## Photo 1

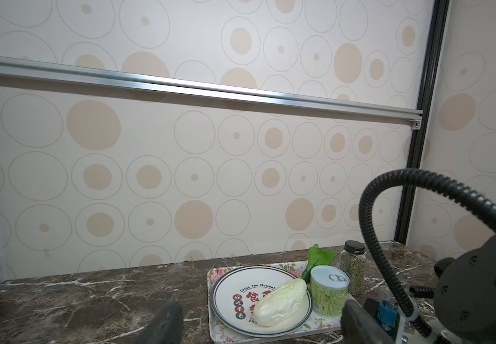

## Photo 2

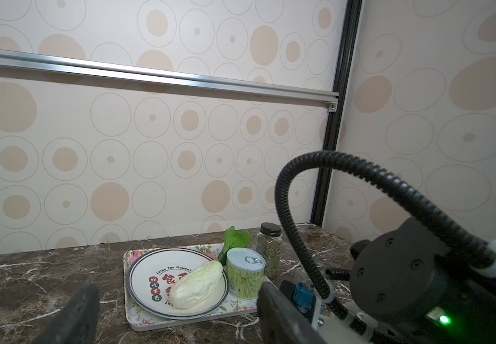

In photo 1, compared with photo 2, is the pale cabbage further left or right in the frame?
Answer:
right
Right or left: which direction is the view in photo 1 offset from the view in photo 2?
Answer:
left
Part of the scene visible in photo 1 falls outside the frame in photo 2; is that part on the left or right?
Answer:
left
